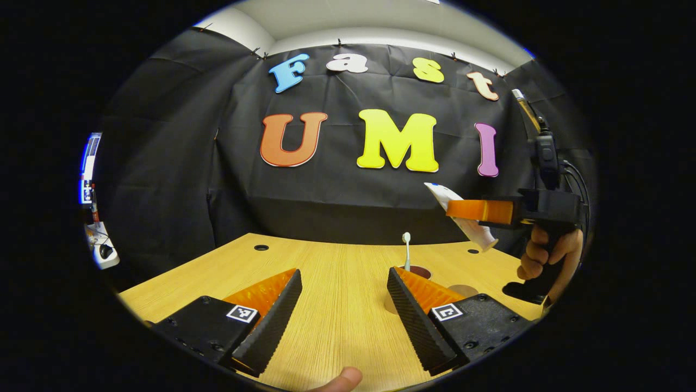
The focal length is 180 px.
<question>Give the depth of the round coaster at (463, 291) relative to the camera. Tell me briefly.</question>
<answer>Close to 25.5 centimetres.</answer>
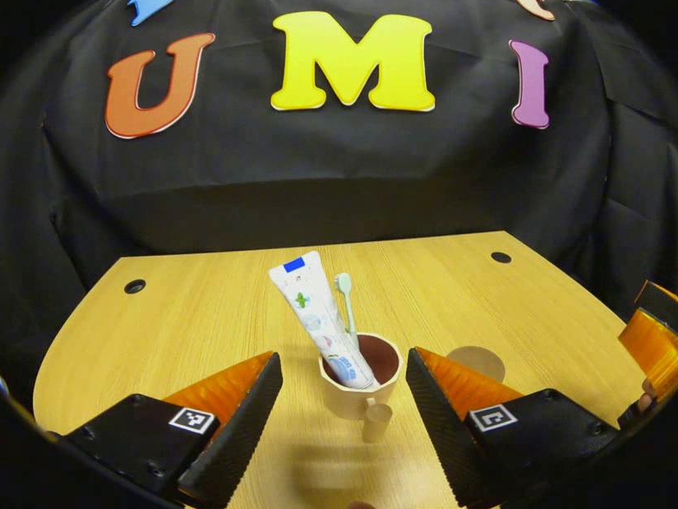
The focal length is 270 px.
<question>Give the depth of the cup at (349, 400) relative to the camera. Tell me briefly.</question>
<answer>Close to 18.4 centimetres.</answer>
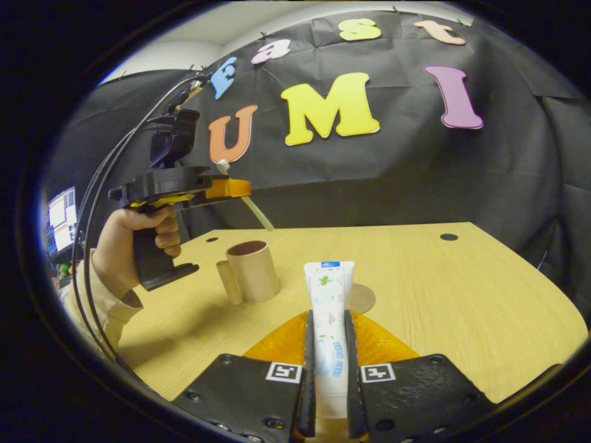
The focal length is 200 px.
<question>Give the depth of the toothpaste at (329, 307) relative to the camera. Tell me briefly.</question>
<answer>Close to 12.7 centimetres.</answer>
